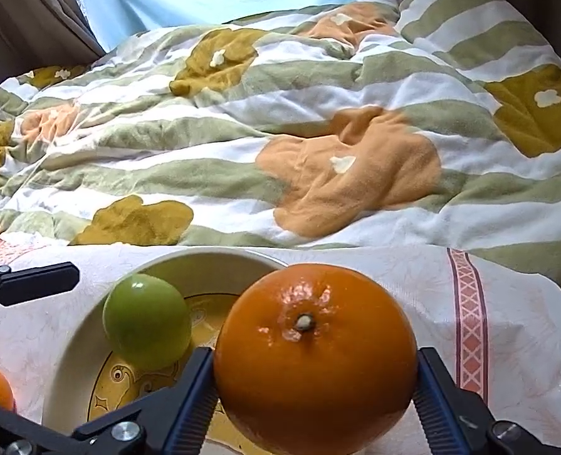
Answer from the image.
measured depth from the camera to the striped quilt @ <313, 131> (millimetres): 626
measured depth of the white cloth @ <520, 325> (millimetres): 171
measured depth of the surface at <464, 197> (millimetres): 453
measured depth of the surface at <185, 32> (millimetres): 946
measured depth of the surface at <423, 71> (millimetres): 579
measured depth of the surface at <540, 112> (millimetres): 491
